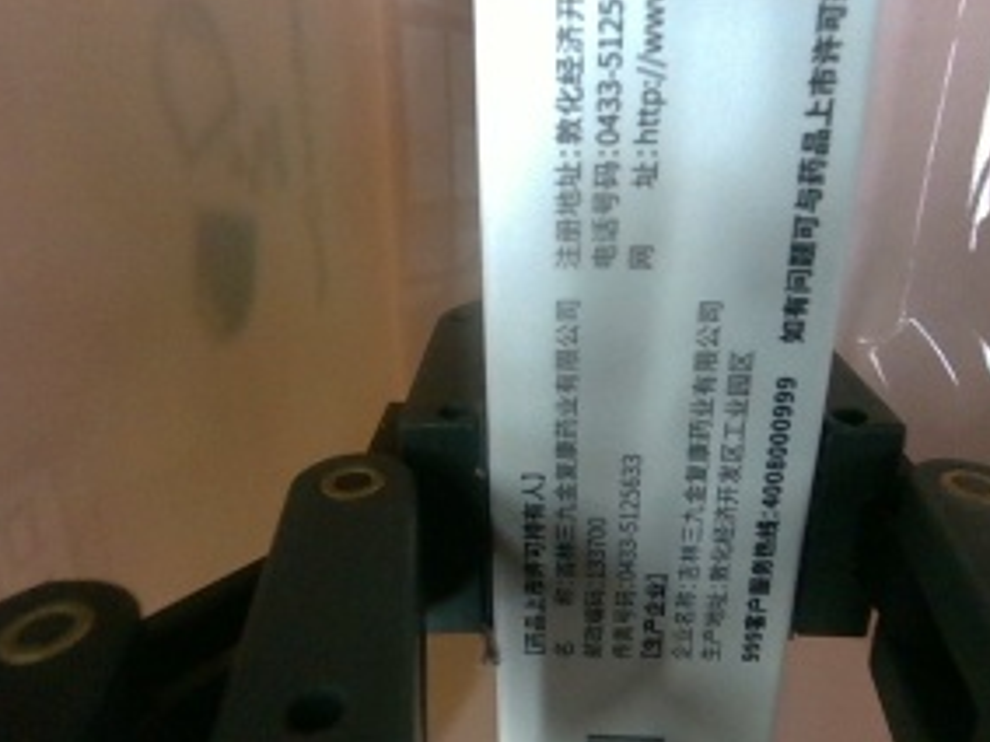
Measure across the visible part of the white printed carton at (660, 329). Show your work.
Physical span: about 3.1 cm
Edges: (484, 329), (834, 329)
Apparent span = 834 - 484 = 350 px
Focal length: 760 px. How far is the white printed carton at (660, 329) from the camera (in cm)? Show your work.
Depth = focal length * physical span / apparent span = 760 * 3.1 / 350 = 6.7 cm
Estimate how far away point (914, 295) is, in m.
0.153
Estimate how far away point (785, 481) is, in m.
0.074
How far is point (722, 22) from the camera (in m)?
0.059
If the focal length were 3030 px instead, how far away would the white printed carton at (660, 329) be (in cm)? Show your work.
Depth = focal length * physical span / apparent span = 3030 * 3.1 / 350 = 26.8 cm
